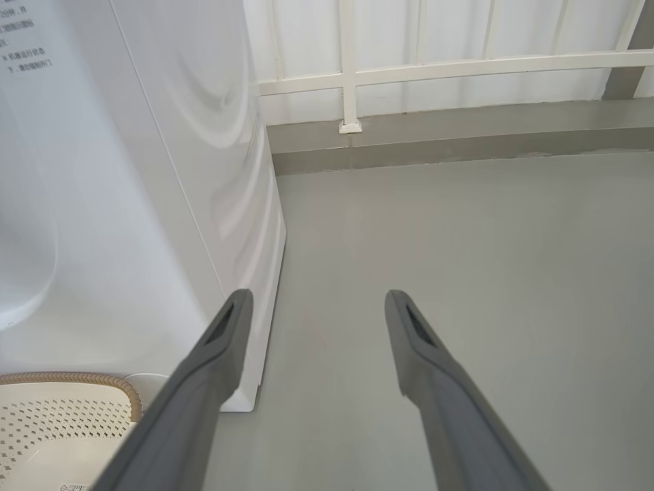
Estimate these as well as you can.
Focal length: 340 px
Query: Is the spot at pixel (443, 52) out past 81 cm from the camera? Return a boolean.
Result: true
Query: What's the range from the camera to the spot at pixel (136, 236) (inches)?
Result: 10.2 in
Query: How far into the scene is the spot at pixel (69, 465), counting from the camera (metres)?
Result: 0.423 m
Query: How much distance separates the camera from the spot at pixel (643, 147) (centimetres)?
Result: 101.7 cm
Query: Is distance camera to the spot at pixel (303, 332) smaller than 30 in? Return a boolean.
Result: true
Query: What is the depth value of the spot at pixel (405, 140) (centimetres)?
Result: 105.5 cm
